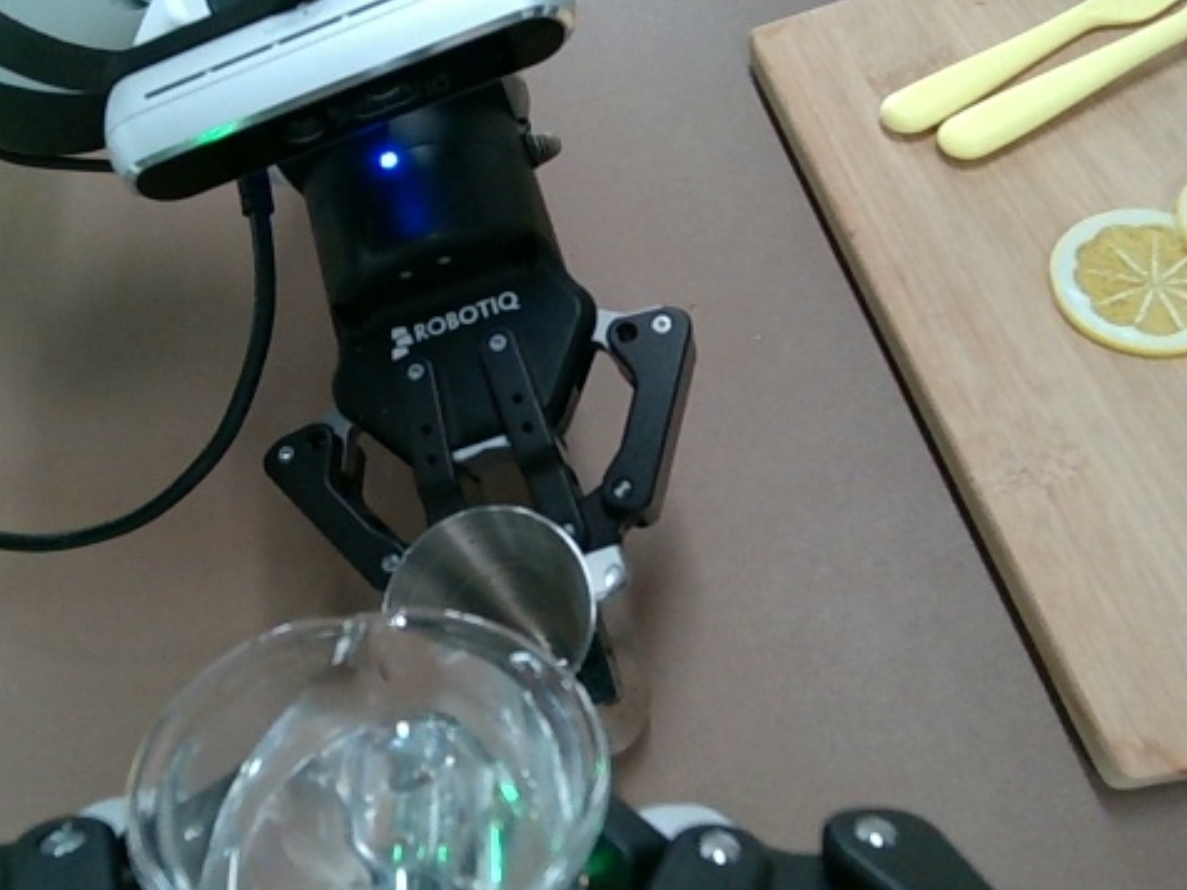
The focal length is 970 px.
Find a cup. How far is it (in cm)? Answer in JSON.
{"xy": [367, 803], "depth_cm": 13.2}
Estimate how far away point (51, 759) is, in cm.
36.7
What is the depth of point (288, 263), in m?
0.465
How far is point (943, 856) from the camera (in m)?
0.102
